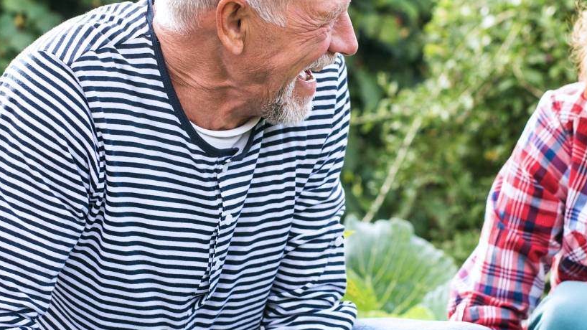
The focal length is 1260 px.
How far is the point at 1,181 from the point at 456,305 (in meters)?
0.95

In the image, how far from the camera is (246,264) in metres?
2.02

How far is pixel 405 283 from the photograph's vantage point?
304 centimetres

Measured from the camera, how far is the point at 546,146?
90.0 inches

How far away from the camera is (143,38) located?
1906 mm

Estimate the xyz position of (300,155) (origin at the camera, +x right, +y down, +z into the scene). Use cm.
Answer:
(1, -2, 203)

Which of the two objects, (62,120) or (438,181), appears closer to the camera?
(62,120)

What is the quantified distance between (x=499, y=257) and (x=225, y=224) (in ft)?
1.95

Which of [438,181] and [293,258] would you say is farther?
[438,181]

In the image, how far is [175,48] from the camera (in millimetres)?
1887

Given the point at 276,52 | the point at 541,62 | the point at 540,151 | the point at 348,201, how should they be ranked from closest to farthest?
the point at 276,52 → the point at 540,151 → the point at 541,62 → the point at 348,201

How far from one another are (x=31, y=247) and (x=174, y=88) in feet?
1.03

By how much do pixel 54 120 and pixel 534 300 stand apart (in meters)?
0.99

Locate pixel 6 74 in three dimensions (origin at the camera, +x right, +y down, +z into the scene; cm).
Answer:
(-42, -13, 189)

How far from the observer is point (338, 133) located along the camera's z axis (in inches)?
83.2

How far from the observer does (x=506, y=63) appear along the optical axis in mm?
3516

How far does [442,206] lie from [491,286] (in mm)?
1467

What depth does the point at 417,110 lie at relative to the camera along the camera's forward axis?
3.70 meters

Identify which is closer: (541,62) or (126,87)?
(126,87)

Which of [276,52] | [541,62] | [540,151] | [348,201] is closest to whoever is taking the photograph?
[276,52]

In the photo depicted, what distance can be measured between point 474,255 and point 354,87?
199 centimetres

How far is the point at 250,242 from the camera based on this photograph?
201 centimetres

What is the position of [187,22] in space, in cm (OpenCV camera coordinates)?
(-15, -21, 184)
